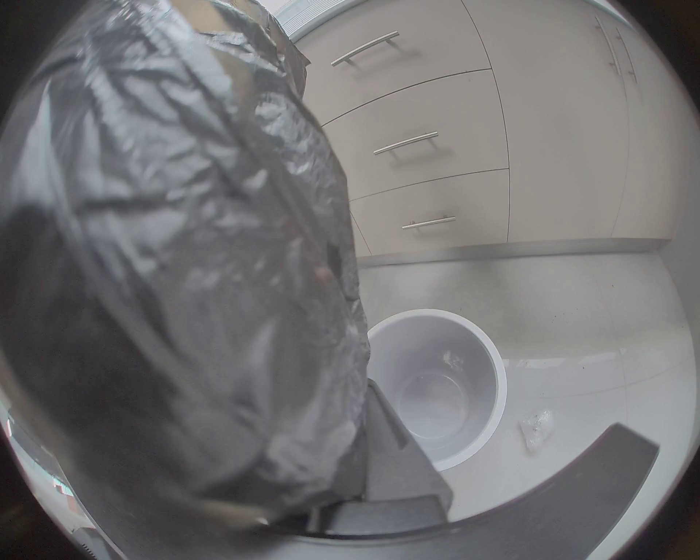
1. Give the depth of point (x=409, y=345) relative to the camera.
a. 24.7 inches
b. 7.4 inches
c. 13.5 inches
c
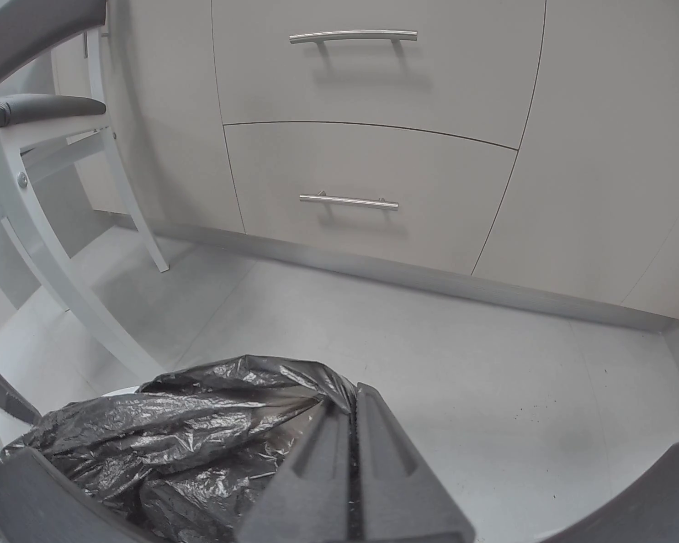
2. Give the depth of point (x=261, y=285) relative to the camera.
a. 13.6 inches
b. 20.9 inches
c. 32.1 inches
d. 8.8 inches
b
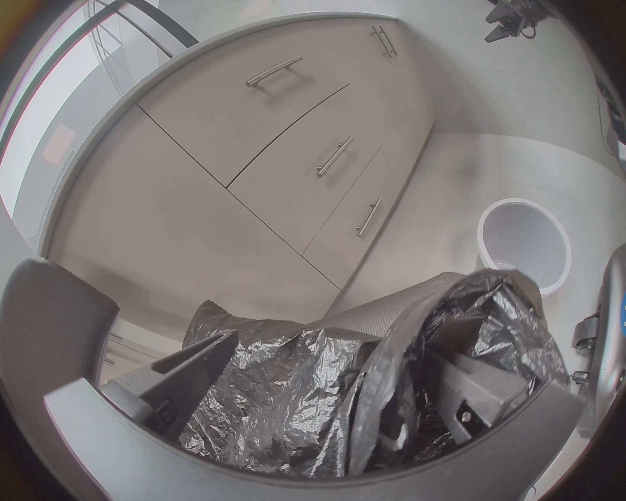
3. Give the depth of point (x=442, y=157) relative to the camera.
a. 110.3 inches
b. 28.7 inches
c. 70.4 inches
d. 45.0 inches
b
